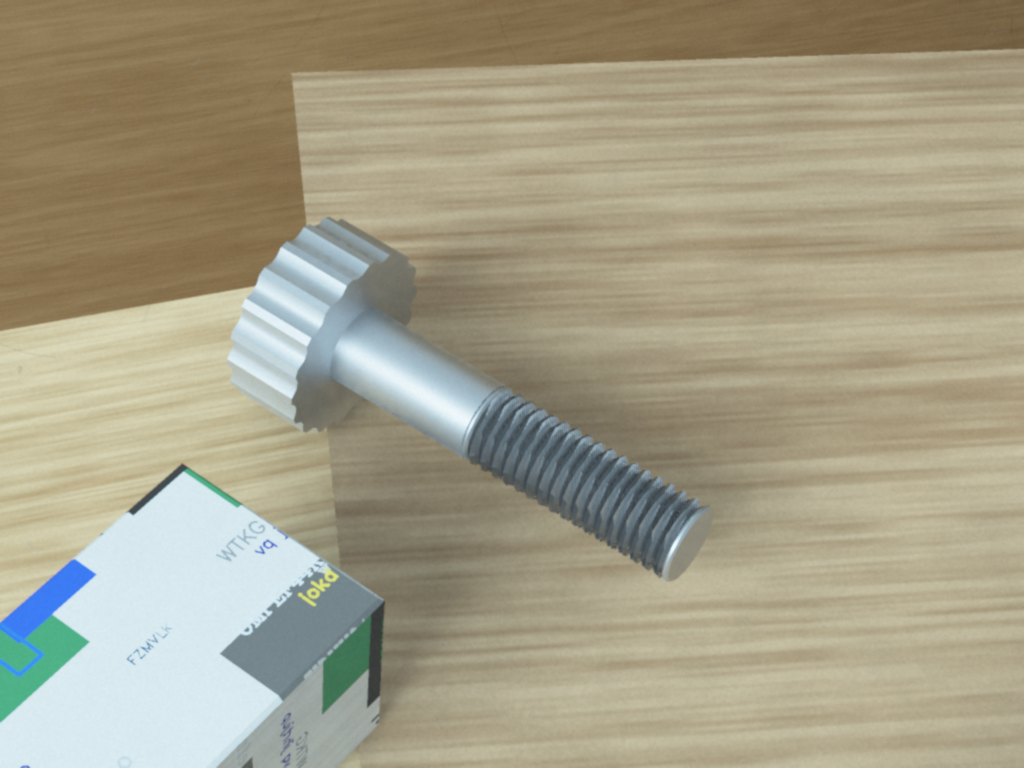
Let me know the depth of the bolt at (362, 348). Measure in cm. Just the number.
Answer: 45.6
Which is the more distant of the surface at (277, 685) and the surface at (471, 520)?
Answer: surface at (471, 520)
What's the distance from my viewpoint to the surface at (213, 378) in cm? Just the number.
Answer: 48.3
which is nearer, the surface at (1013, 39) or the surface at (213, 460)
Answer: surface at (213, 460)
Find the depth of the surface at (955, 422). Measure in cm. Just the number.
Answer: 48.8
What's the z-distance of the surface at (177, 415) from the camera in cm? Just the number.
Answer: 47.6
